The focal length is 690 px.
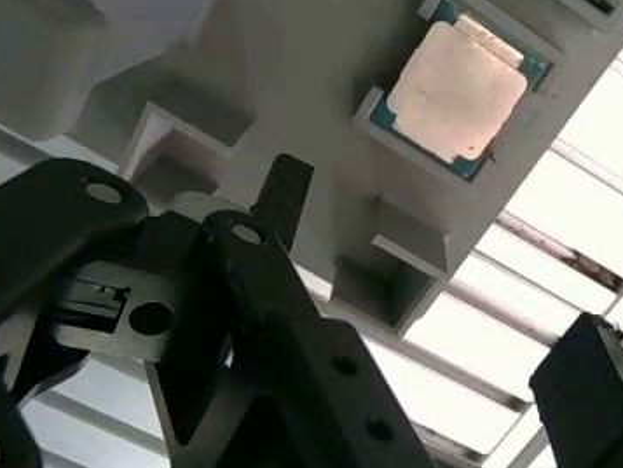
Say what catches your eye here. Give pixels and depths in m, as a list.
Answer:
- cpu (449,95): 0.261 m

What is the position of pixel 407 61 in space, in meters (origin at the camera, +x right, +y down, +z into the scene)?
(0.038, -0.067, 0.273)

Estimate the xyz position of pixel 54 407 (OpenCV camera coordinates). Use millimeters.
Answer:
(-131, 90, 366)

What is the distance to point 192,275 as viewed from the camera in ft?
0.361

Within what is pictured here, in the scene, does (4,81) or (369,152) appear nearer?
(4,81)

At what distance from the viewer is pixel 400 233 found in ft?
0.899

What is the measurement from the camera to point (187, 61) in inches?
11.20

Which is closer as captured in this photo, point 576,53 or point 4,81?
point 4,81

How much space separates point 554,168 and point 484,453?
0.156 m

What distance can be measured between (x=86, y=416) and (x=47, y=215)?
0.298 meters

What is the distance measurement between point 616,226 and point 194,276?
240 millimetres

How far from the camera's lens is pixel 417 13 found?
0.255 m

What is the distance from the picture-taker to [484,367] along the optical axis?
0.330 metres

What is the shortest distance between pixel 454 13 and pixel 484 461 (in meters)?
0.227

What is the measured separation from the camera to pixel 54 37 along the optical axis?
14.6 cm

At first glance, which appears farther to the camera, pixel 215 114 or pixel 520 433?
pixel 520 433

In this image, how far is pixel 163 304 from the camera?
10.9cm

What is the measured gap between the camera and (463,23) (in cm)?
25.3
